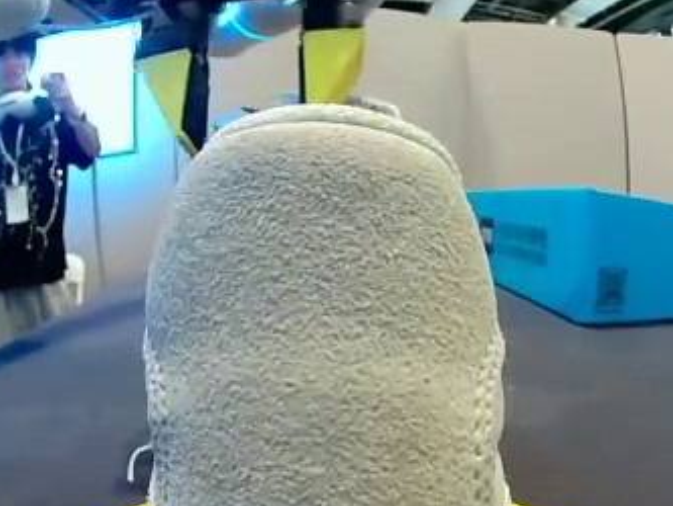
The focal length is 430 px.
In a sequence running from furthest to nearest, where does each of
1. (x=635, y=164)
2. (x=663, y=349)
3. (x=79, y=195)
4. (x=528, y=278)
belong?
(x=635, y=164), (x=79, y=195), (x=528, y=278), (x=663, y=349)

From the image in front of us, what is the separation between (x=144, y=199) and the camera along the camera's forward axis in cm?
177.5

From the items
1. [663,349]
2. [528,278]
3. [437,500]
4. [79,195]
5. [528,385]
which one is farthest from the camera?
[79,195]

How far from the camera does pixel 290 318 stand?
66 millimetres

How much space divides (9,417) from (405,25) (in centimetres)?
213.8

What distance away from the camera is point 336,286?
6.7cm

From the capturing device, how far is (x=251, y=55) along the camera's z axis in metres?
1.863

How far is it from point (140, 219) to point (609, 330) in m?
1.828

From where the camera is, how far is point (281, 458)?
0.192 ft

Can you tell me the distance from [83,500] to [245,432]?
0.148 m

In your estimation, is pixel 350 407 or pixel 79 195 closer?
pixel 350 407

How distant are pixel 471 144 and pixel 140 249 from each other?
5.250 ft

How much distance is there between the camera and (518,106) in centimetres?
185.9

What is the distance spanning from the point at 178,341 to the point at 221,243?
0.018 meters

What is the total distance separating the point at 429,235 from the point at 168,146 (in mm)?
2020

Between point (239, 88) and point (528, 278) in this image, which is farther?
point (239, 88)

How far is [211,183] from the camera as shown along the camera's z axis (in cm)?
7.3

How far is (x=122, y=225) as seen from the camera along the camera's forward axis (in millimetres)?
1712

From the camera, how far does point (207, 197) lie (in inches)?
2.84

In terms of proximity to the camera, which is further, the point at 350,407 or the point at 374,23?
the point at 374,23

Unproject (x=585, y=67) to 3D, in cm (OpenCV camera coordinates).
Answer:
(122.1, -100.6, 174.8)

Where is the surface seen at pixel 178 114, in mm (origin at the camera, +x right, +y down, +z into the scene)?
(-51, -48, 129)

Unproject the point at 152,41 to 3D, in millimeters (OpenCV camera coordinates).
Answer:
(-68, -85, 139)
